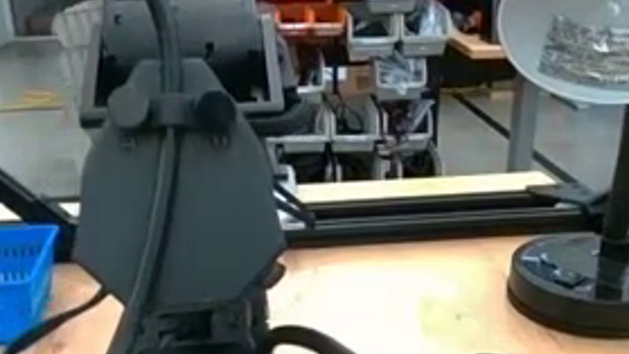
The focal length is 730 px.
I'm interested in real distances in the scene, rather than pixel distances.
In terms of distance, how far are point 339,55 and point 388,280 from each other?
1730mm

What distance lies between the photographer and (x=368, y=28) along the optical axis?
2233mm

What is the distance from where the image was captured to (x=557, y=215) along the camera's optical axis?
705 mm

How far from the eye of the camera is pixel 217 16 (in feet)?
0.98

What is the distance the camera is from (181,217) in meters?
0.21

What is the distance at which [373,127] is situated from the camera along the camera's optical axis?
232.2cm

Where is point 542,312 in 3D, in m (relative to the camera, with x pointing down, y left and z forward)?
(0.102, -0.170, 0.545)

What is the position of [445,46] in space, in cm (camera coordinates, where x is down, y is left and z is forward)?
(-37.4, -37.7, 219.3)

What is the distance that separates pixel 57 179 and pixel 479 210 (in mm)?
2769

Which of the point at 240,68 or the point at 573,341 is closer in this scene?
the point at 240,68

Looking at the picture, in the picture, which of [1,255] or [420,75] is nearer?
[1,255]

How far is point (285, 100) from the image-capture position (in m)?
0.29

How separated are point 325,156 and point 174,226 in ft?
6.95

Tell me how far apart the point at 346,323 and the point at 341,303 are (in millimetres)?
33

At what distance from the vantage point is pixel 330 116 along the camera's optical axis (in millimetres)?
2319

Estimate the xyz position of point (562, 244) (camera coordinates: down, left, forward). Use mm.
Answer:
(57, -206, 612)

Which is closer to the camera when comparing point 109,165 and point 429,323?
point 109,165

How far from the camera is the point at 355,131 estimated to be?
235.8 cm

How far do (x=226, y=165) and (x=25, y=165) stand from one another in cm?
340.1

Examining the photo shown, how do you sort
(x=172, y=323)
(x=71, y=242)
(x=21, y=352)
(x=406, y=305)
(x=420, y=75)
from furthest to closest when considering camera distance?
(x=420, y=75)
(x=71, y=242)
(x=406, y=305)
(x=21, y=352)
(x=172, y=323)

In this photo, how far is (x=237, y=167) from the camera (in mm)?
219

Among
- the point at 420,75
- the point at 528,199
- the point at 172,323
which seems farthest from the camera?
the point at 420,75

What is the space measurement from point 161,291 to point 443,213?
543 millimetres
